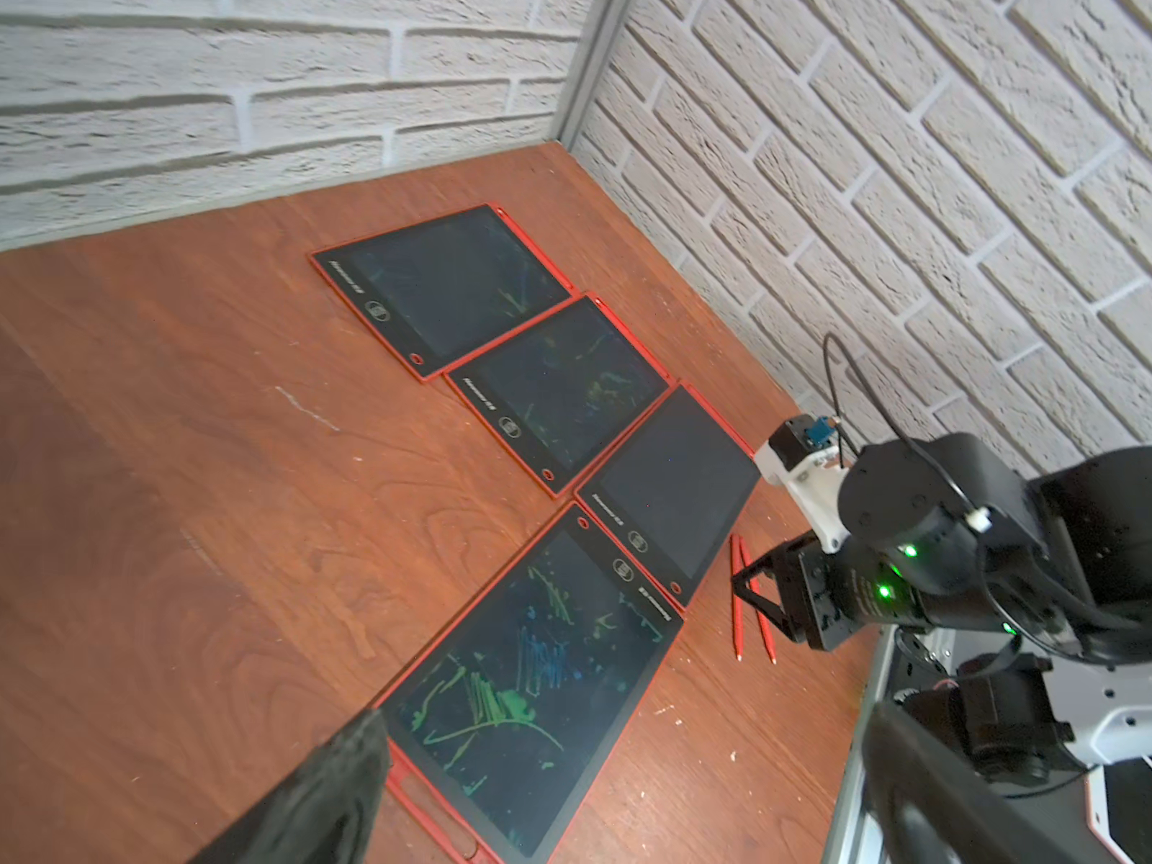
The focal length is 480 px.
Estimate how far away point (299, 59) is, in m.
0.383
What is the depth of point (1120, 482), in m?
0.236
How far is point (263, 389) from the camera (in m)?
0.344
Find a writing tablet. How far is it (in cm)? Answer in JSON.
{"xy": [508, 709], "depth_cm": 32.8}
